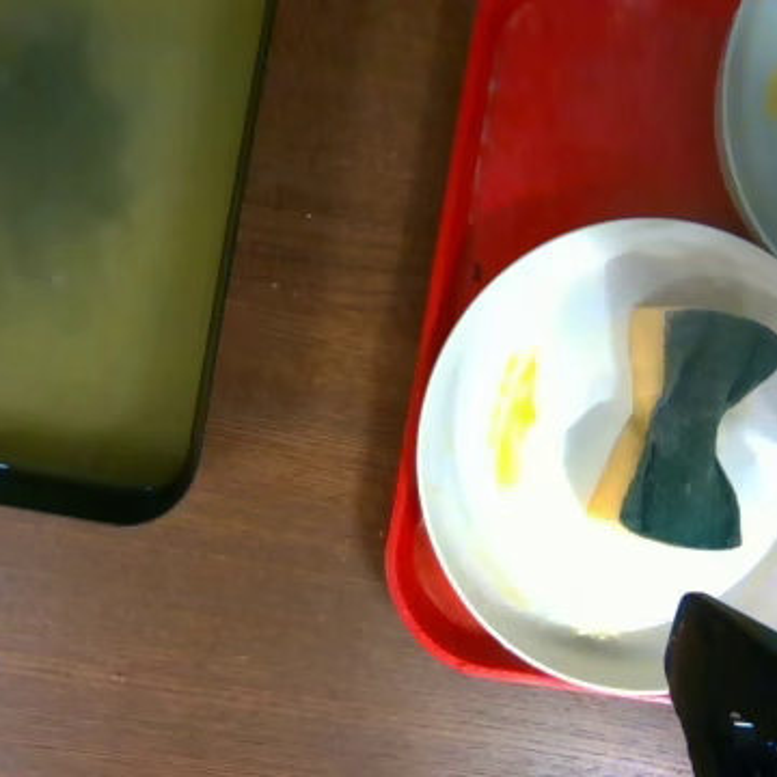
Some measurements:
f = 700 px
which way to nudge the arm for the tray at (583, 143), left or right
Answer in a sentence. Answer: With the gripper as reference, the tray at (583, 143) sits to the right.
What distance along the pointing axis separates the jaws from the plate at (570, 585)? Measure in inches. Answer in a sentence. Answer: The approach-axis offset between the TCP and the plate at (570, 585) is 6.1 in.
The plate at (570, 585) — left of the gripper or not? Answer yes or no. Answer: no
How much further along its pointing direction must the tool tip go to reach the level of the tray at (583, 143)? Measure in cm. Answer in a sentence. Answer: Depth-wise, along the approach, the tray at (583, 143) lies in front of the fingers by 23.9 cm.
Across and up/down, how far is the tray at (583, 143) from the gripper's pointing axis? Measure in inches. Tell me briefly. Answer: Shift 4.2 in to the right and 1.4 in up.
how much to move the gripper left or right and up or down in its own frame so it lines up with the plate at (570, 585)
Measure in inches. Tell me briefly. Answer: It's 4.0 in to the right and 5.1 in down.
